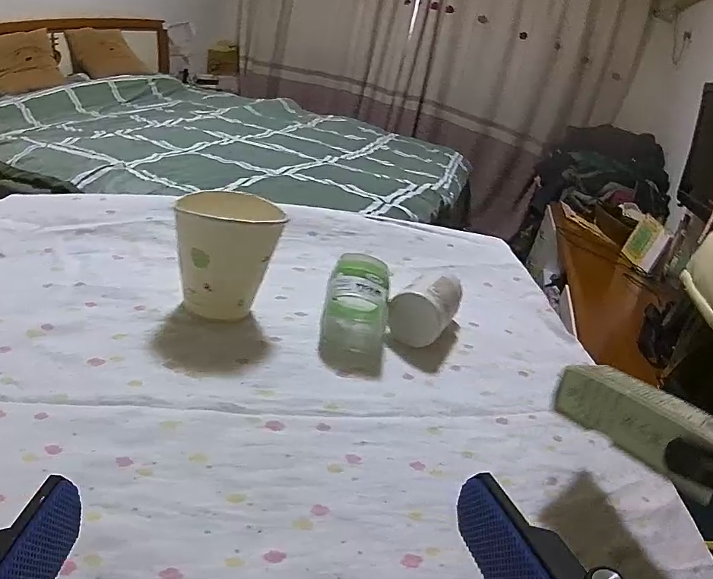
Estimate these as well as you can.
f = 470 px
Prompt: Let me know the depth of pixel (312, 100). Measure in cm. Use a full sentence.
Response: The range from the camera to pixel (312, 100) is 323.5 cm.

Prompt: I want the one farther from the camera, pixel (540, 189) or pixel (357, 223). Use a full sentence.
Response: Seen from the camera, of pixel (540, 189) and pixel (357, 223) the further one is pixel (540, 189).

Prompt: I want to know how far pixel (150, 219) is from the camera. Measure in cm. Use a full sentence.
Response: Pixel (150, 219) sits 44.2 cm from the camera.

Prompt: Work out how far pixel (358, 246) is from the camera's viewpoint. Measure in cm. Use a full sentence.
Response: From the viewpoint of this photo, pixel (358, 246) is 51.3 cm away.

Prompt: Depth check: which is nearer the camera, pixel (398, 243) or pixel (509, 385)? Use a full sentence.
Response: Of the two, pixel (398, 243) and pixel (509, 385), the one nearest the camera is pixel (509, 385).

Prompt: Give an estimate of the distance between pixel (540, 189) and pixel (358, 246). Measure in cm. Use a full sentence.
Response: The segment joining pixel (540, 189) and pixel (358, 246) has a length of 220.1 cm.

